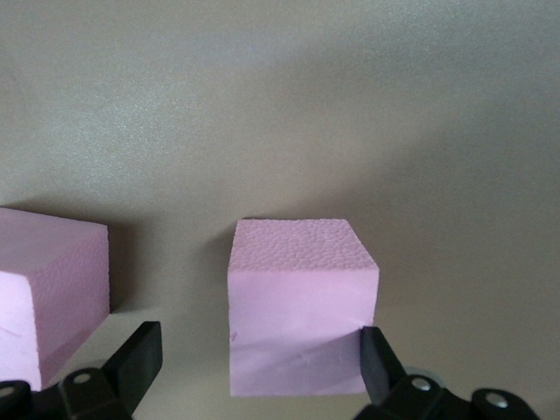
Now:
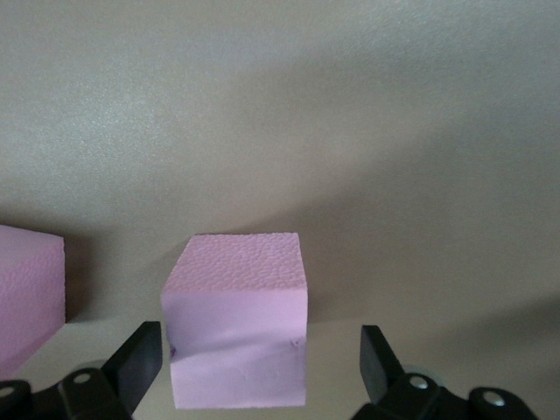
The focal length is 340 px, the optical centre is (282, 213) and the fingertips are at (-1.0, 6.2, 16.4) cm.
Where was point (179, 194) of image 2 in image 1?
[223, 177]
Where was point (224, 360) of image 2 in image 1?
[287, 344]
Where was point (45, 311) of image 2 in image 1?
[91, 302]
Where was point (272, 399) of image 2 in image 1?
[332, 386]
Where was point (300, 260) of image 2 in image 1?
[360, 243]
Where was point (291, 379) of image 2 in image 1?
[354, 364]
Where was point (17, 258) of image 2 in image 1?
[63, 248]
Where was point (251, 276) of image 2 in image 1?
[316, 257]
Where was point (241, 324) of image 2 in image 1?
[309, 305]
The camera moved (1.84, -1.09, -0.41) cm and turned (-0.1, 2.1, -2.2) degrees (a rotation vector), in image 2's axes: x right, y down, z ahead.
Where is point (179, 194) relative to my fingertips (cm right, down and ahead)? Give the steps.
Match in image 1: (223, 177)
Lens distortion: small
Corrected for the turn = (223, 177) rotated by (0.1, -2.1, 2.2) degrees = (212, 174)
Shift in x = 212 - 179 = 33 px
Pixels from centre = 212 - 282 = -70 px
Depth = (focal length * move right - pixels from centre * move ahead) / shift = (340 * 1.84 - (-70) * (-0.41)) / 33 = (625.6 - 28.7) / 33 = 596.9 / 33 = 18.1 cm
Right of the camera = (x - centre x) * depth / focal length = (179 - 282) * 18.1 / 340 = -5.5 cm
Down from the camera = (y - centre y) * depth / focal length = (194 - 213) * 18.1 / 340 = -1.0 cm
From the fingertips = (right, down, depth) - fingertips = (-5.5, -1.0, 18.1) - (-1.0, 6.2, 16.4) = (-4.5, -7.2, 1.7) cm
Would the fingertips close on that exact spot? no
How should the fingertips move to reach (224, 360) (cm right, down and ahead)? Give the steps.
Match in image 1: (287, 344)
Lens distortion: small
Corrected for the turn = (287, 344) rotated by (0.1, -2.1, 2.2) degrees = (270, 343)
Shift in x = 270 - 224 = 46 px
Pixels from centre = 270 - 282 = -12 px
Depth = (focal length * move right - pixels from centre * move ahead) / shift = (340 * 1.84 - (-12) * (-0.41)) / 46 = (625.6 - 4.92) / 46 = 620.68 / 46 = 13.5 cm
Right of the camera = (x - centre x) * depth / focal length = (224 - 282) * 13.5 / 340 = -2.3 cm
Down from the camera = (y - centre y) * depth / focal length = (360 - 213) * 13.5 / 340 = 5.8 cm
From the fingertips = (right, down, depth) - fingertips = (-2.3, 5.8, 13.5) - (-1.0, 6.2, 16.4) = (-1.3, -0.4, -2.9) cm
Would the fingertips close on that exact spot? maybe
